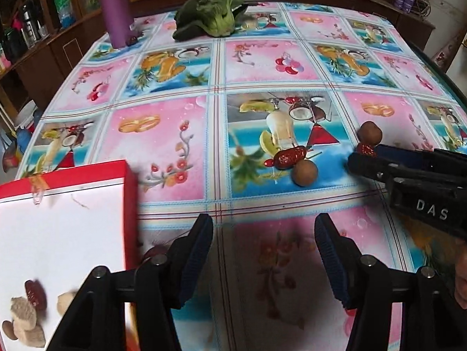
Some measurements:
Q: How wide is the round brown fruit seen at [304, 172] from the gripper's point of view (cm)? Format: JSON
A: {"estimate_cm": 2.1}
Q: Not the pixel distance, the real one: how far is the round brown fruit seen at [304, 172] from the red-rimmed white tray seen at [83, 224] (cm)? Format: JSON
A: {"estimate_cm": 19.1}
